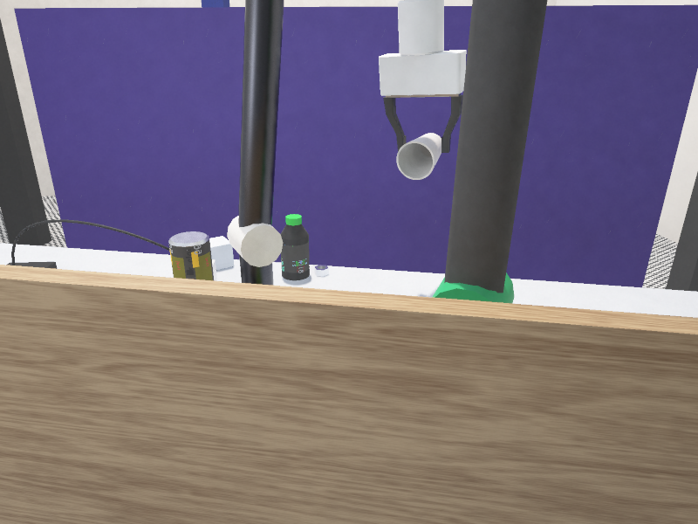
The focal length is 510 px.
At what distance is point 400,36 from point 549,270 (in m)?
0.80

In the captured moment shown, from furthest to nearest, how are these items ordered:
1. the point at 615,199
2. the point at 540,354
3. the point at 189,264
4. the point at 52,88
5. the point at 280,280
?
the point at 52,88 > the point at 615,199 > the point at 280,280 > the point at 189,264 > the point at 540,354

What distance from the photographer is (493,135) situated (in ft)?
1.47

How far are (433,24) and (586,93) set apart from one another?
584mm

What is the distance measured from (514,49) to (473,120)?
6.6 cm

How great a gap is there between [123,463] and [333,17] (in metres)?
1.10

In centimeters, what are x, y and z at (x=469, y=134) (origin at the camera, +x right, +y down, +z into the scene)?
(11.0, -11.6, 46.2)

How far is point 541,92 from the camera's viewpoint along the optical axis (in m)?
1.18

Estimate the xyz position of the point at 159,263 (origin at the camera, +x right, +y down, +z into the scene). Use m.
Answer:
(-0.396, 0.003, 1.061)

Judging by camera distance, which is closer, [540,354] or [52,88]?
[540,354]

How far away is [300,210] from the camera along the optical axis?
139.0 centimetres

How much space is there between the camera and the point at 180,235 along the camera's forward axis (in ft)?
2.83

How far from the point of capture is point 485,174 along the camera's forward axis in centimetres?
46.4

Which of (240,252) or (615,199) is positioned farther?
(615,199)

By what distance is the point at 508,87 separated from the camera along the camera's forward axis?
433 mm

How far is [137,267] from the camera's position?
1039 millimetres

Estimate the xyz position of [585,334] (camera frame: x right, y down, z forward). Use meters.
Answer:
(0.130, 0.039, 0.278)

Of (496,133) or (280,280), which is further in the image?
(280,280)

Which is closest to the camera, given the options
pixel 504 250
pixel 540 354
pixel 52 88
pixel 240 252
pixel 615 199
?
pixel 540 354

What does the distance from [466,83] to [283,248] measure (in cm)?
57.6

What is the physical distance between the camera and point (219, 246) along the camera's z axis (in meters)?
1.02

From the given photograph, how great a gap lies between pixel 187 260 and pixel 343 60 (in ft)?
2.20

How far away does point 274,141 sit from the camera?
730 mm
